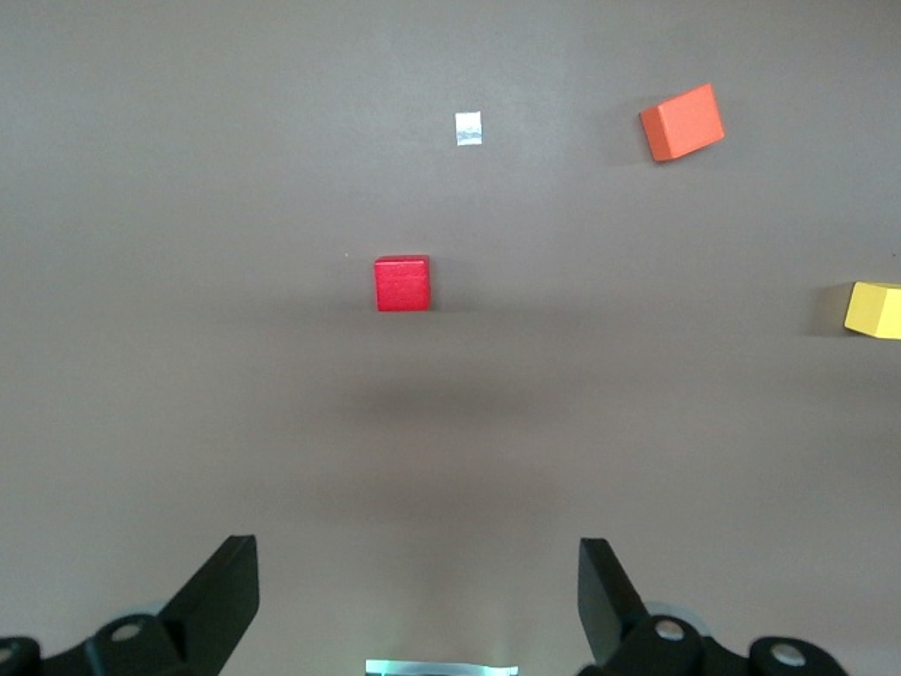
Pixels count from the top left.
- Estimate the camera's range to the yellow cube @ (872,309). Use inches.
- The yellow cube @ (872,309) lies at roughly 21.4 in from the camera.
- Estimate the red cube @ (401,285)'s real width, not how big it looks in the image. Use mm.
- For the red cube @ (401,285), the width is 52 mm.
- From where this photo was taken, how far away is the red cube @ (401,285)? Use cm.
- The range from the camera to the red cube @ (401,285) is 51.8 cm.
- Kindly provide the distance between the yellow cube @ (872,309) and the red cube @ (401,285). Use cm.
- The direct distance between the yellow cube @ (872,309) and the red cube @ (401,285) works out to 47.1 cm.
